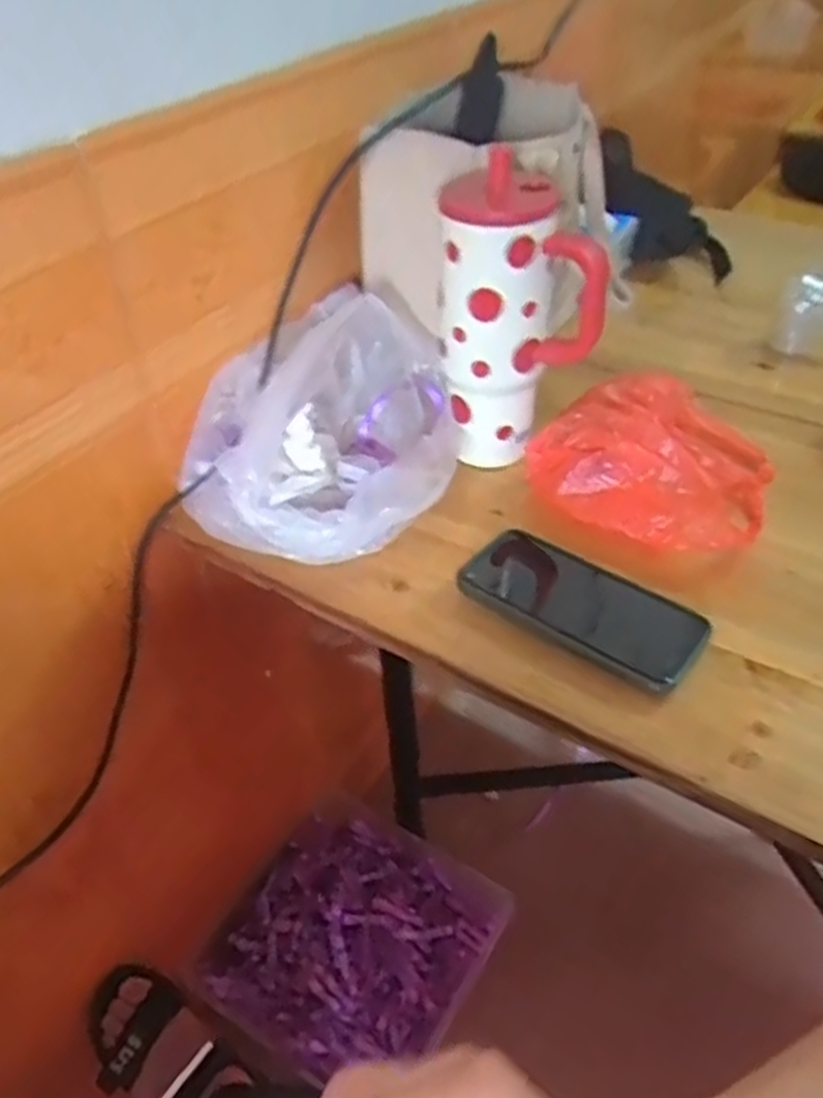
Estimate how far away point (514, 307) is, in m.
0.582
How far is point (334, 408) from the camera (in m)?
0.601
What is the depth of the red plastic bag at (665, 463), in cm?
64.8
